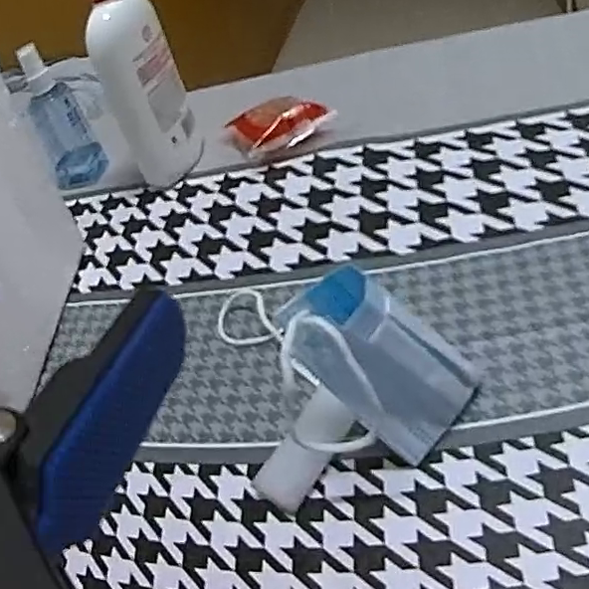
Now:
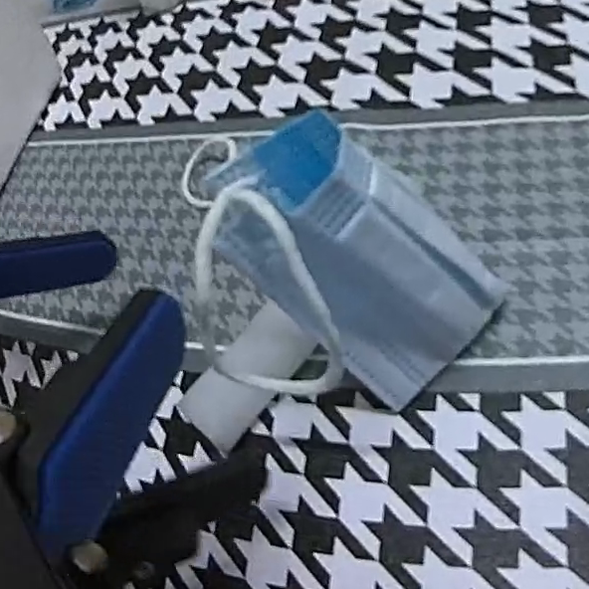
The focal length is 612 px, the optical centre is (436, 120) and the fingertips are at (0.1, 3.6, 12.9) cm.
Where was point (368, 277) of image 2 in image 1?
[391, 367]
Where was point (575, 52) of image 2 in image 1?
[512, 195]
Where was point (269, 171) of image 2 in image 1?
[315, 306]
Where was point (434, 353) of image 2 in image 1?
[437, 421]
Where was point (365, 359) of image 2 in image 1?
[390, 429]
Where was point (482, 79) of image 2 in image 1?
[442, 226]
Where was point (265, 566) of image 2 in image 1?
[335, 588]
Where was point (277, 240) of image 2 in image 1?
[335, 345]
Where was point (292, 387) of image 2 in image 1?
[341, 449]
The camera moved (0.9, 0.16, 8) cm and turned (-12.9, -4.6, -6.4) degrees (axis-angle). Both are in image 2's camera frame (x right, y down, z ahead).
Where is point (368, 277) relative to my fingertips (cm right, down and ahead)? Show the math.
In image 1: (391, 367)
Lens distortion: too large to triangulate
Depth by eye ≈ 13.4 cm
Right of the camera = (x − centre x) × depth ÷ focal length = (368 − 436) × 13.4 ÷ 612 = -1.5 cm
Down from the camera = (y − centre y) × depth ÷ focal length = (277 − 120) × 13.4 ÷ 612 = 3.4 cm
From the fingertips = (right, down, depth) − fingertips = (-1.5, 3.4, 13.4) − (0.1, 3.6, 12.9) = (-1.6, -0.2, 0.5) cm
Is that point where the fingertips would close? yes
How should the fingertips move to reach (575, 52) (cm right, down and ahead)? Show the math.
In image 1: (512, 195)
Lens distortion: too large to triangulate
Depth by eye ≈ 27.4 cm
Right of the camera ≈ 6.4 cm
Down from the camera ≈ -3.1 cm
From the fingertips = (right, down, depth) − fingertips = (6.4, -3.1, 27.4) − (0.1, 3.6, 12.9) = (6.3, -6.7, 14.5) cm
Is that point where the fingertips would close? no
